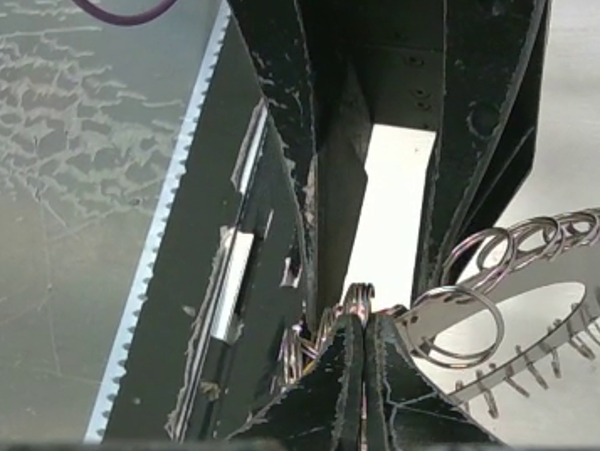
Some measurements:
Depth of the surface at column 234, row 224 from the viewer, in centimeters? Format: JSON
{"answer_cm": 43.2}
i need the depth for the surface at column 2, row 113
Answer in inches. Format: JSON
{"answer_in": 22.0}
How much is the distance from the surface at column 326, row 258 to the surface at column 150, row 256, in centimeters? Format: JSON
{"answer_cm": 26.7}
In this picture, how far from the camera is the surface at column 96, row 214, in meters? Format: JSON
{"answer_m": 0.479}
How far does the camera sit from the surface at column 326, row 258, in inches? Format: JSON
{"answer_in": 8.0}
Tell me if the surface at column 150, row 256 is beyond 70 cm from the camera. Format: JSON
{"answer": false}
